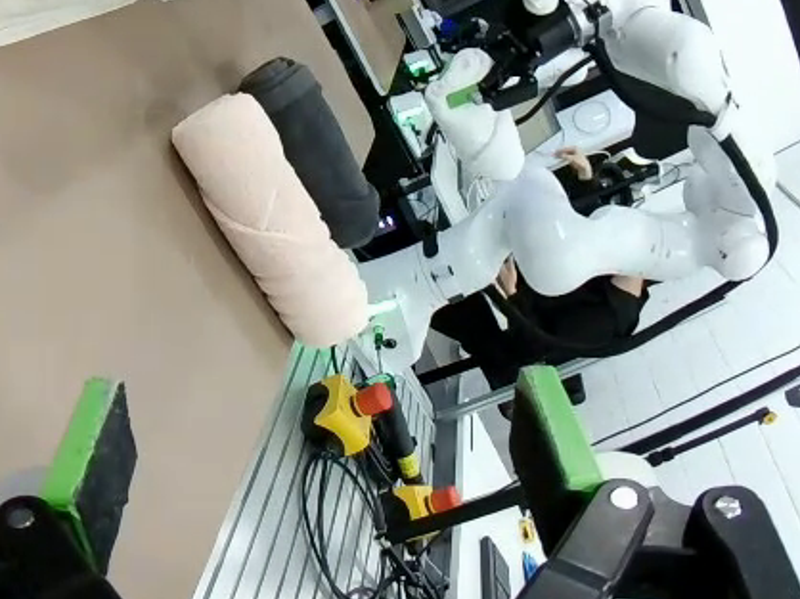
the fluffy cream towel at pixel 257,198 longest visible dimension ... 0.216 m
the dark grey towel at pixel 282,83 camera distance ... 0.657 m
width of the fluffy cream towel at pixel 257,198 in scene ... 0.072 m
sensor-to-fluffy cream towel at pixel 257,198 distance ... 0.517 m
